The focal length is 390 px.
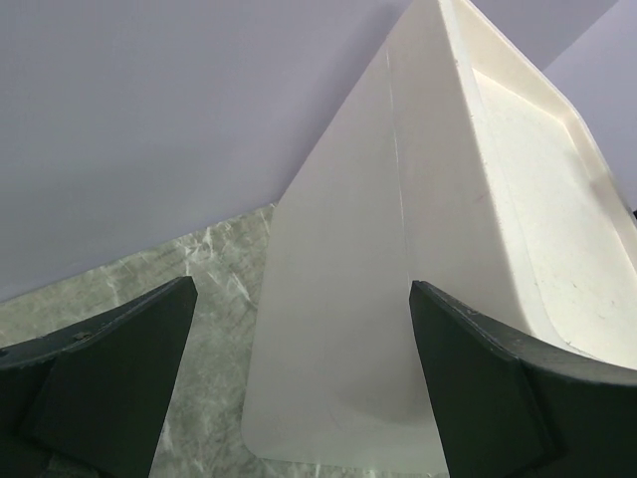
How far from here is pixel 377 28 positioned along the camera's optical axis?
12.19 inches

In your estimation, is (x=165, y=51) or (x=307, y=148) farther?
(x=307, y=148)

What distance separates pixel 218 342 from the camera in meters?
0.352

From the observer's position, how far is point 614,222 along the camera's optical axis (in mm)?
286

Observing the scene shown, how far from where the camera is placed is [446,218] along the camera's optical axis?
16.2 centimetres

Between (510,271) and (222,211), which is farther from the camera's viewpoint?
(222,211)

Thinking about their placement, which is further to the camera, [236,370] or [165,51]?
[236,370]

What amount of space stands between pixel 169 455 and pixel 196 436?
23mm

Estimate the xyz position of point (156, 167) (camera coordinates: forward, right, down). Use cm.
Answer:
(28.6, -11.8, -5.4)

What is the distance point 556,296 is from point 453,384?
5.34 inches

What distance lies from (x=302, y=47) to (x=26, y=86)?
169mm

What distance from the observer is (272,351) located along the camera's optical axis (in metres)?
0.306

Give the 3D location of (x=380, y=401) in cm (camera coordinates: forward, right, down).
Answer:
(17.2, 2.8, 7.1)

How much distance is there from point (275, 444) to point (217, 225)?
22.5cm

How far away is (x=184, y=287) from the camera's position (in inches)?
5.49

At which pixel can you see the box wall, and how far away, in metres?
(348, 300), 0.222 metres

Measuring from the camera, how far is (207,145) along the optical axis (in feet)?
0.991

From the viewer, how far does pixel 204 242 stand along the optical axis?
396 mm
